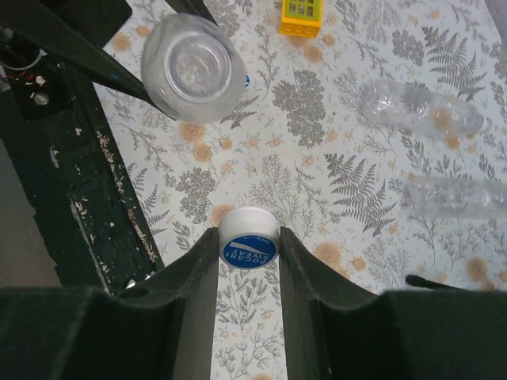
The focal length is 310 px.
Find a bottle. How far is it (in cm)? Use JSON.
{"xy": [402, 106], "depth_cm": 52.5}
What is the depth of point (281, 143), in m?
0.498
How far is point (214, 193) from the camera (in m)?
0.479
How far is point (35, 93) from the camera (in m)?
0.456
